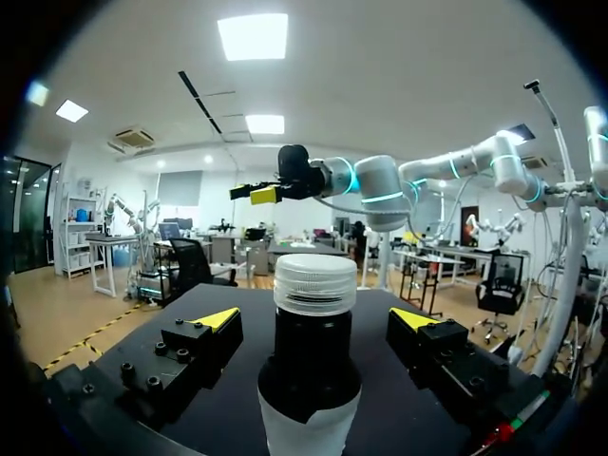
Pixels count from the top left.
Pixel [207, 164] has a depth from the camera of 4.01 meters.
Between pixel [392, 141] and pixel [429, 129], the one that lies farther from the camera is pixel [392, 141].
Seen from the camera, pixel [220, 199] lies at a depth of 4.45 meters.
